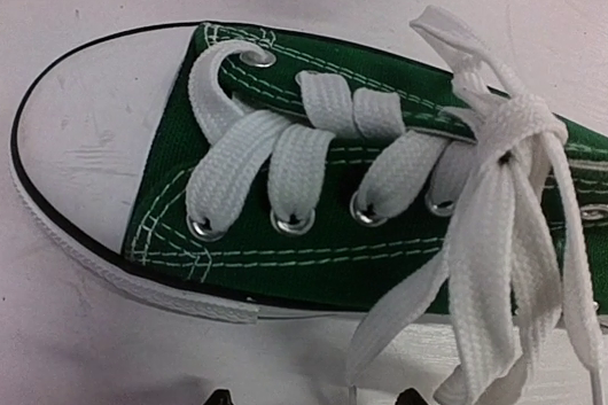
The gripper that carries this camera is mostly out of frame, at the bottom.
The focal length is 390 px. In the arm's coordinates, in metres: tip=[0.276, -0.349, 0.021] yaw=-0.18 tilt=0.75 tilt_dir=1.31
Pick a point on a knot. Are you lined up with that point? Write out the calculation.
Knot: at (524, 116)
Spot straight below the gripper: (315, 391)
Offset right in the picture ≈ 0.031 m
Offset up in the picture ≈ 0.053 m
Picture right, in the arm's axes = (cos(yaw), sin(yaw)) = (cos(-0.18), sin(-0.18)) = (0.984, -0.179)
Picture up, in the arm's axes = (-sin(yaw), cos(yaw)) = (0.179, 0.984)
Move = offset right × picture right + offset up × picture up = 0.031 × (0.984, -0.179) + 0.053 × (0.179, 0.984) = (0.040, 0.047) m
New position = tip + move = (0.276, -0.349) + (0.040, 0.047) = (0.316, -0.302) m
Length of the move = √(0.040² + 0.047²) = 0.062 m
Lined up (within 0.02 m)? 0.062 ≥ 0.02, so no
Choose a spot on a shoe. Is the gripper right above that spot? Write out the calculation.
Shoe: at (239, 172)
Spot straight below the gripper: (315, 391)
Offset right in the picture ≈ -0.019 m
Offset up in the picture ≈ 0.052 m
Picture right, in the arm's axes = (cos(yaw), sin(yaw)) = (cos(-0.18), sin(-0.18)) = (0.984, -0.179)
Picture up, in the arm's axes = (-sin(yaw), cos(yaw)) = (0.179, 0.984)
Move = offset right × picture right + offset up × picture up = -0.019 × (0.984, -0.179) + 0.052 × (0.179, 0.984) = (-0.009, 0.055) m
New position = tip + move = (0.276, -0.349) + (-0.009, 0.055) = (0.267, -0.294) m
Length of the move = √((-0.009)² + 0.055²) = 0.056 m
Lined up (within 0.02 m)? 0.056 ≥ 0.02, so no
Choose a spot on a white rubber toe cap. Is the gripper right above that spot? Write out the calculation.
White rubber toe cap: at (91, 115)
Spot straight below the gripper: (315, 391)
Offset right in the picture ≈ -0.059 m
Offset up in the picture ≈ 0.069 m
Picture right, in the arm's axes = (cos(yaw), sin(yaw)) = (cos(-0.18), sin(-0.18)) = (0.984, -0.179)
Picture up, in the arm's axes = (-sin(yaw), cos(yaw)) = (0.179, 0.984)
Move = offset right × picture right + offset up × picture up = -0.059 × (0.984, -0.179) + 0.069 × (0.179, 0.984) = (-0.046, 0.078) m
New position = tip + move = (0.276, -0.349) + (-0.046, 0.078) = (0.230, -0.271) m
Length of the move = √((-0.046)² + 0.078²) = 0.091 m
Lined up (within 0.02 m)? 0.091 ≥ 0.02, so no
